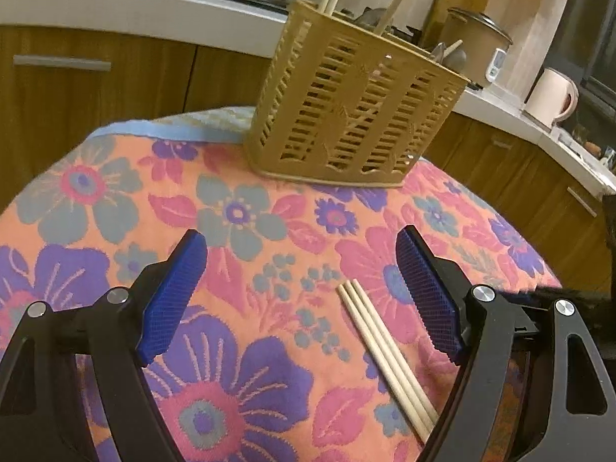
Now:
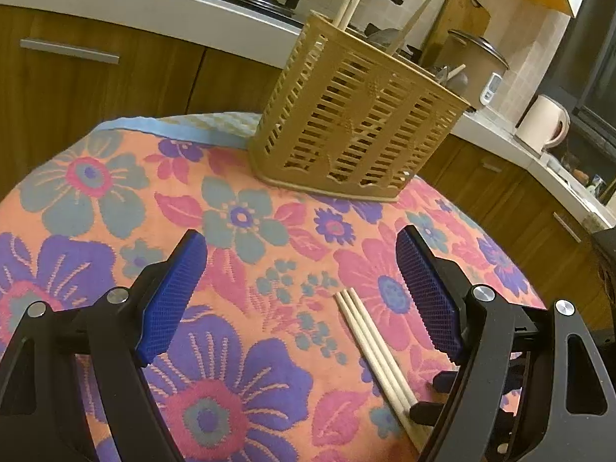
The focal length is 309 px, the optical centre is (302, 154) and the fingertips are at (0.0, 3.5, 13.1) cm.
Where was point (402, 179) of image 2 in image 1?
[406, 162]
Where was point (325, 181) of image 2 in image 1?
[324, 170]
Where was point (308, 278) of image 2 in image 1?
[308, 272]
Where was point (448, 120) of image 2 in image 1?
[448, 98]
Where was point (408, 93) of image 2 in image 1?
[401, 73]
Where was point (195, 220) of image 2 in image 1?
[189, 220]
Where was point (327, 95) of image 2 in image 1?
[317, 81]
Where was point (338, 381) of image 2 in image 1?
[340, 379]
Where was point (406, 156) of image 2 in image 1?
[407, 139]
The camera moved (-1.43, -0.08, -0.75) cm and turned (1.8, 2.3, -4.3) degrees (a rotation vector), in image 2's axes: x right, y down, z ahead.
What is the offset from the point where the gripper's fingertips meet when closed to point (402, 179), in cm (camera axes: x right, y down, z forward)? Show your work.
In image 1: (406, 162)
Lens distortion: small
Without the rotation = (406, 162) rotated by (-1.8, -2.3, 4.3) degrees = (391, 179)
Parallax in x = 391 − 402 = -11 px
Pixels from centre = 391 − 302 = 89 px
Depth = (focal length × move right − pixels from centre × move ahead) ÷ parallax = (309 × (-1.43) − 89 × (-0.75)) ÷ (-11) = (-441.87 − (-66.75)) ÷ (-11) = -375.12 ÷ (-11) = 34.1 cm
Right of the camera ≈ 11.5 cm
Down from the camera ≈ 2.9 cm
From the fingertips = (right, down, depth) − fingertips = (11.5, 2.9, 34.1) − (0.0, 3.5, 13.1) = (11.5, -0.6, 21.0) cm
Between the fingers? no
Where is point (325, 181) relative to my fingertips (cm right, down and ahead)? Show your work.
In image 1: (324, 170)
Lens distortion: small
Without the rotation = (324, 170) rotated by (-1.8, -2.3, 4.3) degrees = (310, 181)
Parallax in x = 310 − 325 = -15 px
Pixels from centre = 310 − 302 = 8 px
Depth = (focal length × move right − pixels from centre × move ahead) ÷ parallax = (309 × (-1.43) − 8 × (-0.75)) ÷ (-15) = (-441.87 − (-6)) ÷ (-15) = -435.87 ÷ (-15) = 29.1 cm
Right of the camera = (x − centre x) × depth ÷ focal length = (325 − 302) × 29.1 ÷ 309 = 2.2 cm
Down from the camera = (y − centre y) × depth ÷ focal length = (181 − 154) × 29.1 ÷ 309 = 2.5 cm
From the fingertips = (right, down, depth) − fingertips = (2.2, 2.5, 29.1) − (0.0, 3.5, 13.1) = (2.2, -1.0, 16.0) cm
Between the fingers? no
